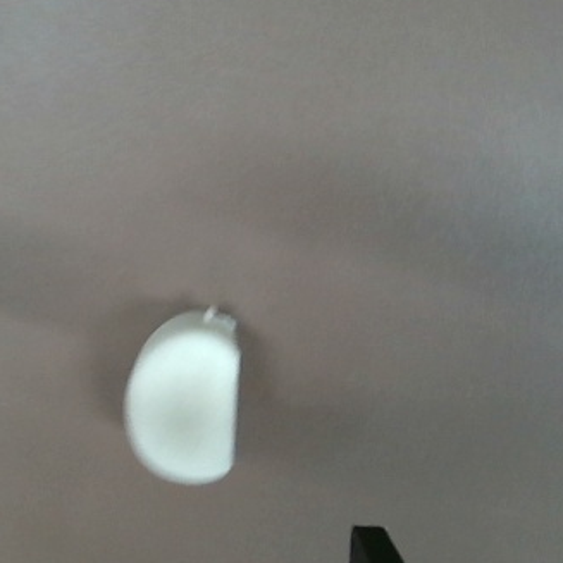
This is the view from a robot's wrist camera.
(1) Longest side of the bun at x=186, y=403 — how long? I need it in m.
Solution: 0.065 m
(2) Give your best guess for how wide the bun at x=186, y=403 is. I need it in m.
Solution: 0.041 m
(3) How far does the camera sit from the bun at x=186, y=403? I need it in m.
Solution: 0.247 m
